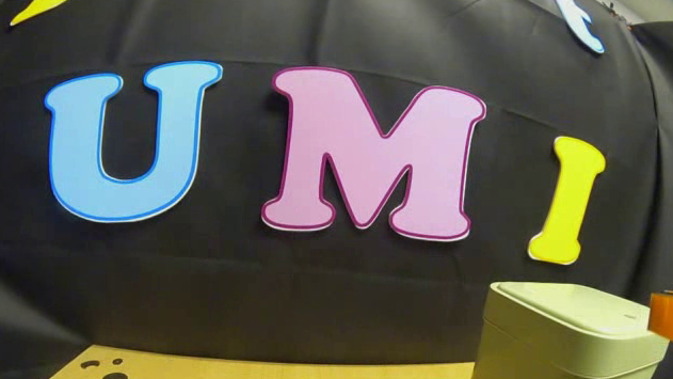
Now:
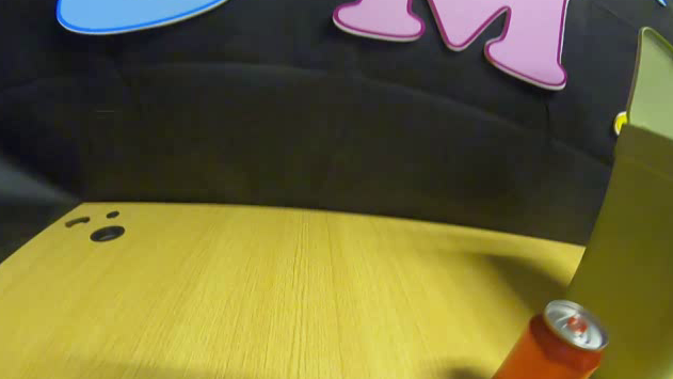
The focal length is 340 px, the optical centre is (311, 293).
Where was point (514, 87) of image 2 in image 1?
[421, 247]
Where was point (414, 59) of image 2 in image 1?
[331, 242]
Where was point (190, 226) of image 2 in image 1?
[175, 375]
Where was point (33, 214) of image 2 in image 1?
[51, 346]
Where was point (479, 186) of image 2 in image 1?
[398, 334]
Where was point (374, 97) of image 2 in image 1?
[305, 279]
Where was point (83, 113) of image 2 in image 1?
[89, 277]
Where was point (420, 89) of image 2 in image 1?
[341, 268]
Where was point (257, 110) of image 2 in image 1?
[220, 291]
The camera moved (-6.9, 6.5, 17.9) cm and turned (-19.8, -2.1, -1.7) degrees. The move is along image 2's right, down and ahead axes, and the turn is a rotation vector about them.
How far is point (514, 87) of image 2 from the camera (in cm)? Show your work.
Same point in image 1: (421, 247)
Lens distortion: too large to triangulate
Depth ~ 34.0 cm
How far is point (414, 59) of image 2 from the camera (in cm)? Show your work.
Same point in image 1: (331, 242)
Lens distortion: too large to triangulate
Depth ~ 33.2 cm
